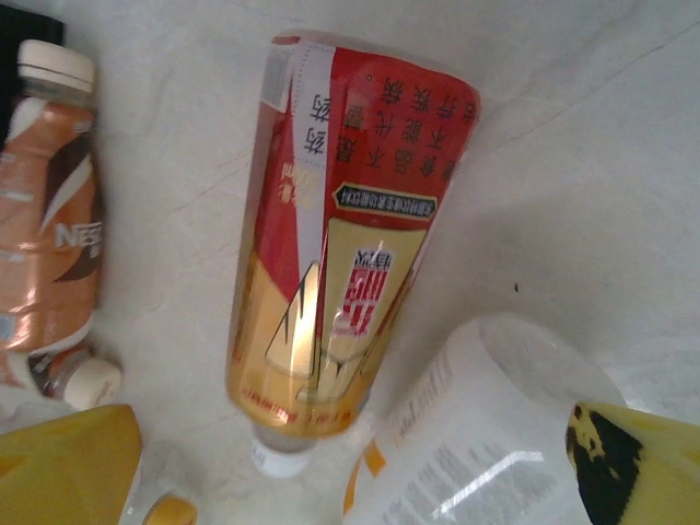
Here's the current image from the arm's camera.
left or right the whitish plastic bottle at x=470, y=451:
right
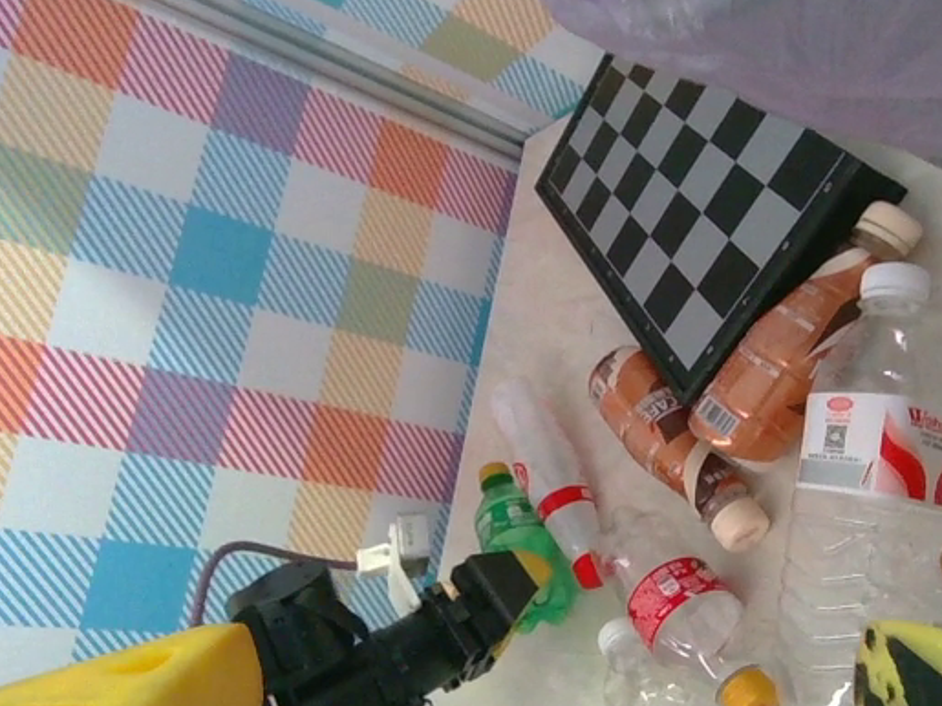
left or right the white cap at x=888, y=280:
right
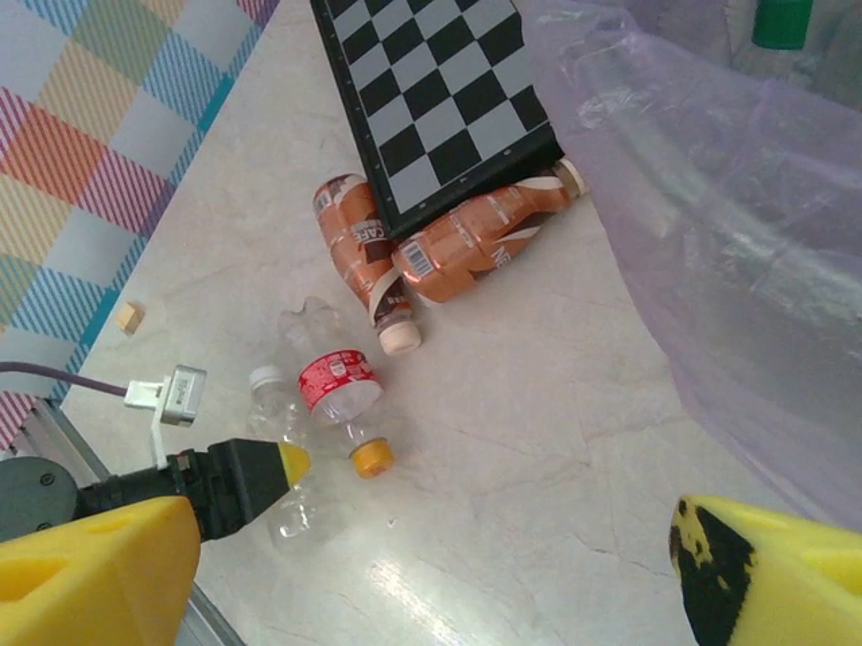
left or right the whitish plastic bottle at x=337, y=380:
left
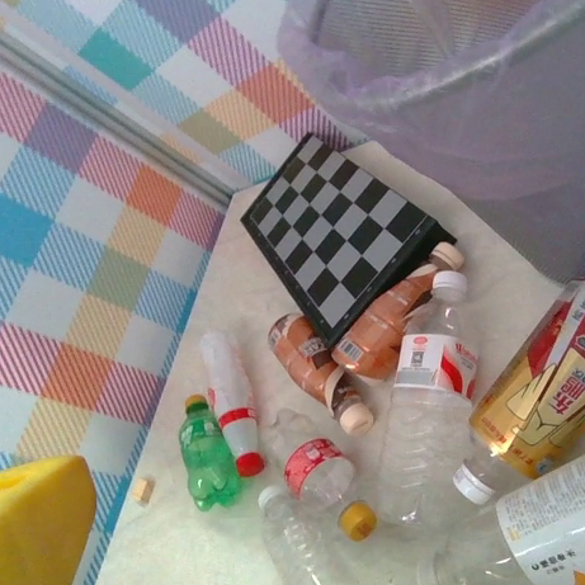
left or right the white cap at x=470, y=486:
right
